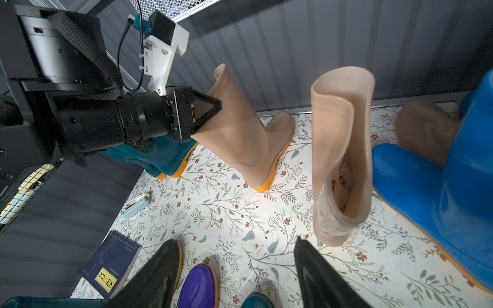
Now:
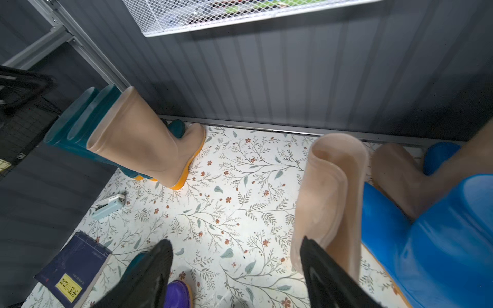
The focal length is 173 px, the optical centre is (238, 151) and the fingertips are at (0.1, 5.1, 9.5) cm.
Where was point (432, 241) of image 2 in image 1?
[466, 165]
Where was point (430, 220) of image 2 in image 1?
[464, 147]
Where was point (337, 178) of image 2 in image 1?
[342, 111]
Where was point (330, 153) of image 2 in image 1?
[333, 88]
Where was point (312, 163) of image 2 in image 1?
[316, 104]
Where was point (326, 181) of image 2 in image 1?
[332, 119]
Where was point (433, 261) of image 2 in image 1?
[474, 195]
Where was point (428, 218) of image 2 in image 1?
[461, 144]
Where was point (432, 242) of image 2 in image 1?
[467, 165]
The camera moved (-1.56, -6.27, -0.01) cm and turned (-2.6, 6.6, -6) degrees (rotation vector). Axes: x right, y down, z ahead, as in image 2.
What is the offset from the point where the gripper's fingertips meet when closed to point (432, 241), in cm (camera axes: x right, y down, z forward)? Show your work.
In image 1: (466, 165)
Lens distortion: small, but non-square pixels can throw off triangulation
Depth ≈ 19.0 cm
Right of the camera ≈ 21.3 cm
Down from the camera ≈ 9.3 cm
From the fingertips = (right, down, depth) - fingertips = (21.3, 9.3, 19.0) - (0.1, 5.1, 9.5) = (21.2, 4.2, 9.5) cm
Between the fingers? no
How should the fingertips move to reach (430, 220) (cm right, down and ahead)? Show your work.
In image 1: (464, 147)
Lens distortion: small, but non-square pixels can throw off triangulation
Depth ≈ 18.9 cm
Right of the camera ≈ 21.1 cm
Down from the camera ≈ 7.1 cm
From the fingertips = (right, down, depth) - fingertips = (21.1, 7.1, 18.9) - (0.1, 5.1, 9.5) = (21.0, 2.0, 9.4) cm
Between the fingers? no
